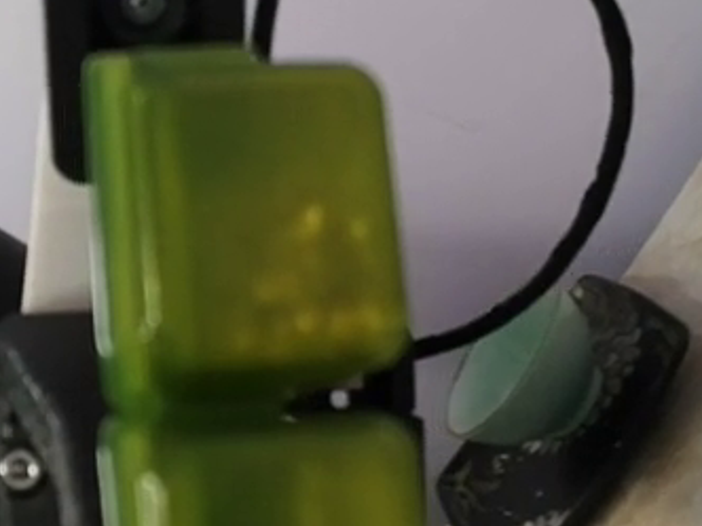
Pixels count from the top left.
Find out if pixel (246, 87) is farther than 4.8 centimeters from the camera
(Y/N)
Y.
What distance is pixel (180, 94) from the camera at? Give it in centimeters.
8.1 centimeters.
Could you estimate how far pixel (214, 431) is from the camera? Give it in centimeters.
7.7 centimeters.
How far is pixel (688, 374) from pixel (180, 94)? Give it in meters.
0.571 meters.
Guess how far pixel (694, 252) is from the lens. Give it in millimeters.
691 millimeters.
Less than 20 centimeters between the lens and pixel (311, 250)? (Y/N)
Y.
